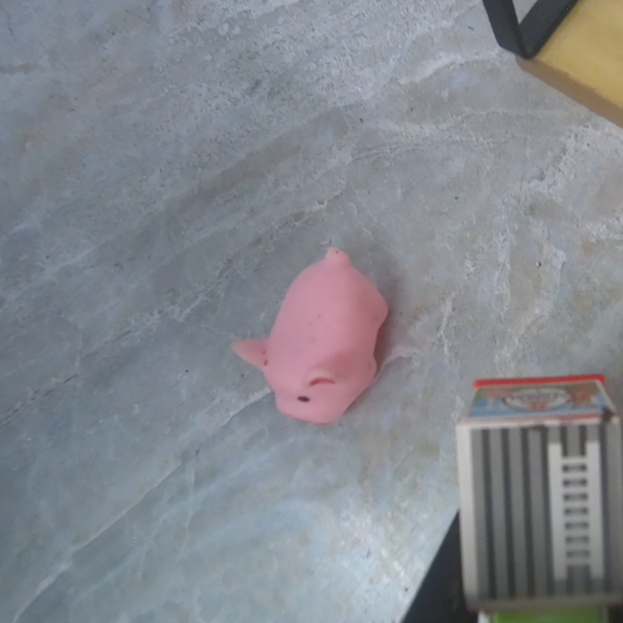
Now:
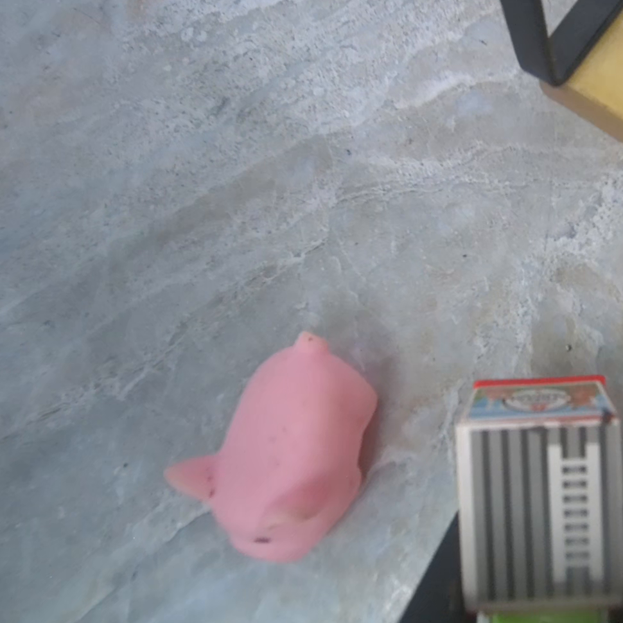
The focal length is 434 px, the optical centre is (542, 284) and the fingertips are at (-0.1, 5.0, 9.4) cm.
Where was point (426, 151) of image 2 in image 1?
[424, 117]
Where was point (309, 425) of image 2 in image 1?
[337, 313]
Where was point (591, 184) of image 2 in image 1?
[557, 138]
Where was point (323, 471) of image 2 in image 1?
[349, 349]
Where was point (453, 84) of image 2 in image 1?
[446, 63]
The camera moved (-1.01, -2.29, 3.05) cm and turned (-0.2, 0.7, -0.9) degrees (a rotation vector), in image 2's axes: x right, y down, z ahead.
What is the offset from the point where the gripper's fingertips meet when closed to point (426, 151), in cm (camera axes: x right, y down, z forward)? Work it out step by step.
In image 1: (424, 117)
Lens distortion: small, but non-square pixels can throw off triangulation
Depth by eye ≈ 14.0 cm
Right of the camera ≈ -3.7 cm
Down from the camera ≈ -4.0 cm
Offset = (right, down, depth) - fingertips = (-3.7, -4.0, 14.0) - (-0.1, 5.0, 9.4) = (-3.6, -9.0, 4.6) cm
Between the fingers? no
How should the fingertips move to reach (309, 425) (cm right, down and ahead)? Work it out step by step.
In image 1: (337, 313)
Lens distortion: small
Without the rotation = (337, 313) rotated by (0.2, -0.7, 0.9) degrees = (330, 308)
Parallax in y = 308 - 425 = -117 px
Pixels from centre = 308 - 284 = 24 px
Depth = (focal length * move down - pixels from centre * move ahead) / parallax = (434 * (-2.29) - 24 * 3.05) / (-117) = (-993.86 - 73.2) / (-117) = -1067.06 / (-117) = 9.1 cm
Right of the camera ≈ -4.9 cm
Down from the camera ≈ 2.8 cm
Offset = (right, down, depth) - fingertips = (-4.9, 2.8, 9.1) - (-0.1, 5.0, 9.4) = (-4.8, -2.2, -0.3) cm
Between the fingers? no
